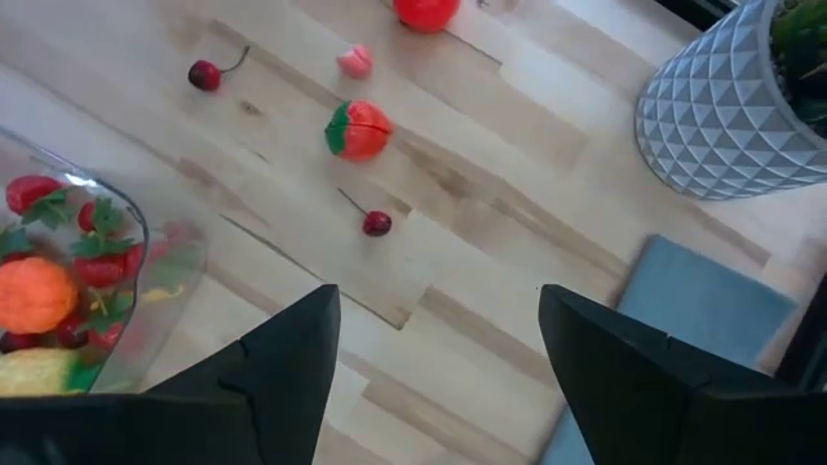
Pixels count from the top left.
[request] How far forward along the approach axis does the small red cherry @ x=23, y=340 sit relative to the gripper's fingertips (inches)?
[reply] 5.8
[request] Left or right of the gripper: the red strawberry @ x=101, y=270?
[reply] left
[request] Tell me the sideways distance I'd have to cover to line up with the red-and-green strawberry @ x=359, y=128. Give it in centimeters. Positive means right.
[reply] -4.7
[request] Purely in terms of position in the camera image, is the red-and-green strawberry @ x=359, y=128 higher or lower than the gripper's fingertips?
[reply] higher
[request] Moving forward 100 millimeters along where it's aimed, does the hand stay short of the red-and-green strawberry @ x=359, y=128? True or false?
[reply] true
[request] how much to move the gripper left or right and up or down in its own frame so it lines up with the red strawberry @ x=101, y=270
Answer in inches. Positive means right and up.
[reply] (-9.0, -2.9)
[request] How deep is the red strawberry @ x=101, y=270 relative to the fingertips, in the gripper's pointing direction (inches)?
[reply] 6.6
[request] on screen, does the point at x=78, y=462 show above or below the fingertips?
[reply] below
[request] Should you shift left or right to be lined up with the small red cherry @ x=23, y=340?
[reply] left
